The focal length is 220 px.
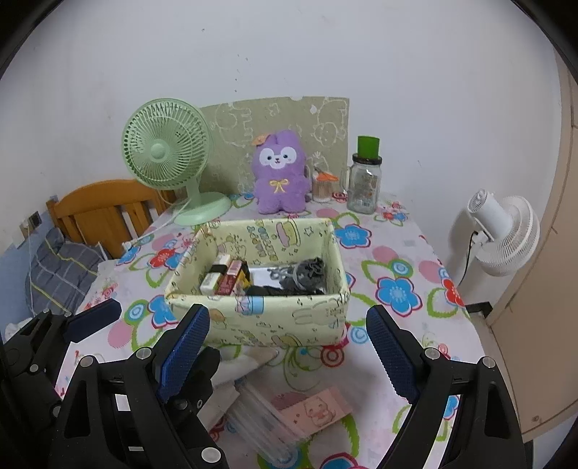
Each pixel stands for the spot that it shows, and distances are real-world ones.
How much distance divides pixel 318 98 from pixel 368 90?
0.140m

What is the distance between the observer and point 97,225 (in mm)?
735

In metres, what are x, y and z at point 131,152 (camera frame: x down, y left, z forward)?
(-0.210, 0.348, 0.374)

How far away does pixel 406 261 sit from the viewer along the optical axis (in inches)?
14.81

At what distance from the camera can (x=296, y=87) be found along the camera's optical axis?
474mm

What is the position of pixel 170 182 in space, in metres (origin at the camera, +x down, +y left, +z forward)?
(-0.145, 0.263, 0.436)

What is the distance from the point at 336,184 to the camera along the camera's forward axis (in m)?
0.557

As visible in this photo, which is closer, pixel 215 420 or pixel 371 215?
pixel 215 420

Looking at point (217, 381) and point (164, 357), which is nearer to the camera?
point (164, 357)

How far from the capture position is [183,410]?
0.220 ft

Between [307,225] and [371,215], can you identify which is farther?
[371,215]

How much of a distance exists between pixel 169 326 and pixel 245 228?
0.192 m

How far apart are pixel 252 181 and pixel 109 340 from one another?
55.9cm

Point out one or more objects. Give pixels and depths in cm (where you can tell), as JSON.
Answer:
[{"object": "pale yellow fabric box", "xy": [289, 321], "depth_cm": 21.7}, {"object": "purple plush toy", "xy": [280, 173], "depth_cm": 50.7}, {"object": "grey drawstring pouch", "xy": [306, 270], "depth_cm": 29.1}, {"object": "white fan", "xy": [501, 231]}, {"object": "green lid", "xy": [368, 147], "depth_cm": 43.9}, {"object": "clear plastic pack", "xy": [267, 421]}]

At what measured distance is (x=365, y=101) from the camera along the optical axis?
0.477 m

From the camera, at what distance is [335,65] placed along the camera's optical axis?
42.4 centimetres

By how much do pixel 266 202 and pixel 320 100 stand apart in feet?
1.035

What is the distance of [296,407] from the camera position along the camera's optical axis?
0.190m
